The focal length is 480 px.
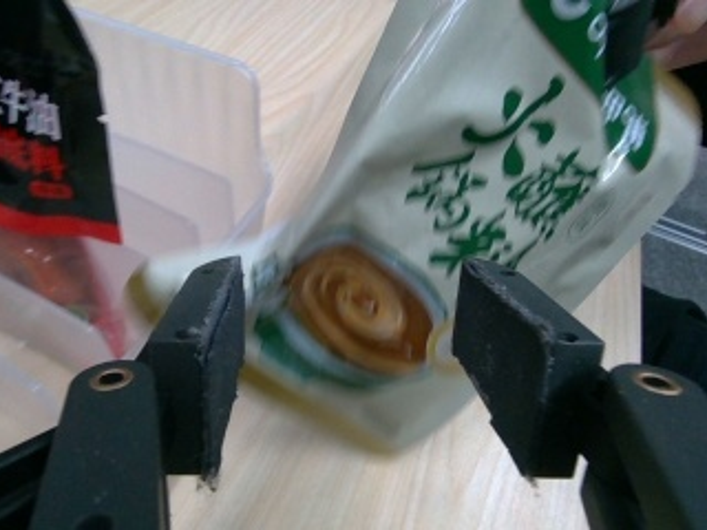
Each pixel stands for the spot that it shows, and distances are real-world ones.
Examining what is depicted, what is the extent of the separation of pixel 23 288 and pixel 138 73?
4.64 inches

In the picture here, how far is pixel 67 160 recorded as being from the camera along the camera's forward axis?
0.395ft

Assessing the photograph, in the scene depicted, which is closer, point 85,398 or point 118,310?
point 85,398

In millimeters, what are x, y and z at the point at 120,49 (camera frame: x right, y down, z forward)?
(-107, -99, 209)

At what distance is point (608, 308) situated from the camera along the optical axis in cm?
26.5

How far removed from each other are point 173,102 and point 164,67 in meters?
0.016

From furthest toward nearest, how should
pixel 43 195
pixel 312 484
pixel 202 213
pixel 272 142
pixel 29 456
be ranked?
1. pixel 272 142
2. pixel 202 213
3. pixel 312 484
4. pixel 43 195
5. pixel 29 456

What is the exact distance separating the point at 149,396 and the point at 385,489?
0.150 metres

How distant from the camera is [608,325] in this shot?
25.7 cm

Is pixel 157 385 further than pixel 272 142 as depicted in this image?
No

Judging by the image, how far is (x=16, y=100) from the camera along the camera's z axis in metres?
0.115

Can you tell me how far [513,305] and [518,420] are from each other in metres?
0.020

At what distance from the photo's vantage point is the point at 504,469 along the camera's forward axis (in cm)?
20.1

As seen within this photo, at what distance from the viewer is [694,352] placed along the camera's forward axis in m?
0.337

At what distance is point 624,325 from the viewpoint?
10.18 inches

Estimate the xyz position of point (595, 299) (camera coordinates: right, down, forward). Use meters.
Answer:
(0.128, 0.018, 0.267)

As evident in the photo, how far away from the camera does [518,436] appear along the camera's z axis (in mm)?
84
